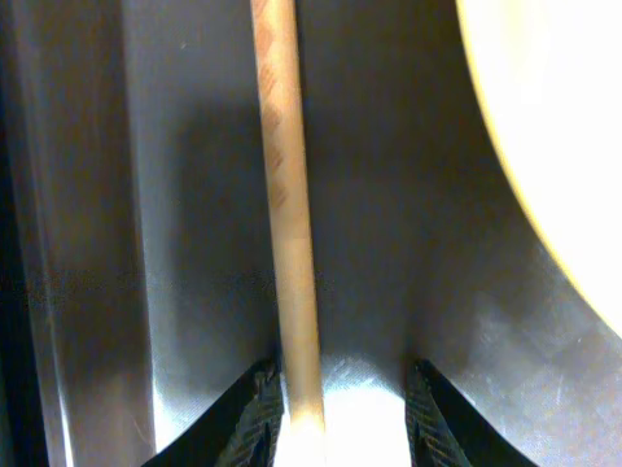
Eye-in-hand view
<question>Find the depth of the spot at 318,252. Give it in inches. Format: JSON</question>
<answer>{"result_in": 3.6}</answer>
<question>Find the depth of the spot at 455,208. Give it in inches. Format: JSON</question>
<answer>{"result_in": 3.4}</answer>
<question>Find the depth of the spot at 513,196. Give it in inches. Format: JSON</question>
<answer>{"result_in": 3.4}</answer>
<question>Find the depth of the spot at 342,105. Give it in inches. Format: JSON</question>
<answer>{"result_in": 3.3}</answer>
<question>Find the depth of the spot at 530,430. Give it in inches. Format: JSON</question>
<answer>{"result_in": 3.8}</answer>
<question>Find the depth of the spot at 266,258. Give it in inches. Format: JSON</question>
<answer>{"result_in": 3.5}</answer>
